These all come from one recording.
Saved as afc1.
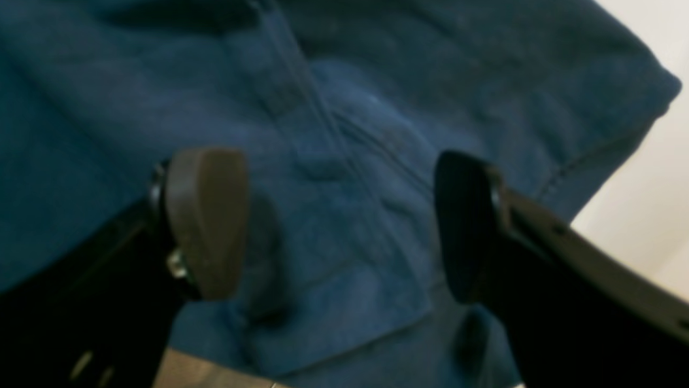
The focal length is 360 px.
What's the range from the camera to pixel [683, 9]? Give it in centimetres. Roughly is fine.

18

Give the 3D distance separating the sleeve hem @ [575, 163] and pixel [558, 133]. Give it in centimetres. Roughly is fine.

2

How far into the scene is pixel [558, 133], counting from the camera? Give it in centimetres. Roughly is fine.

16

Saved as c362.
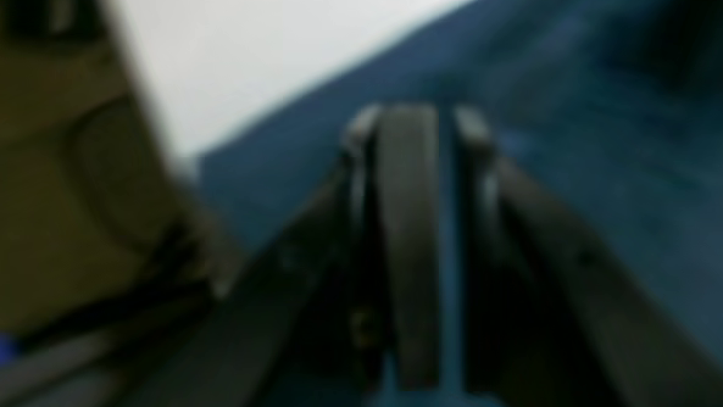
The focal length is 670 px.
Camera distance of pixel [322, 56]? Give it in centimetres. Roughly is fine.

19

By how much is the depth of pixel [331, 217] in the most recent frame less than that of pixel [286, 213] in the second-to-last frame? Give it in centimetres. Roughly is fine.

5

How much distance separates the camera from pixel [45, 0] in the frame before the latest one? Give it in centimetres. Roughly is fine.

11

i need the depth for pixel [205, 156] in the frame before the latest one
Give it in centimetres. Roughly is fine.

8

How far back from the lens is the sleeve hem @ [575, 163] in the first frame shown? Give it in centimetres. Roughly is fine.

17

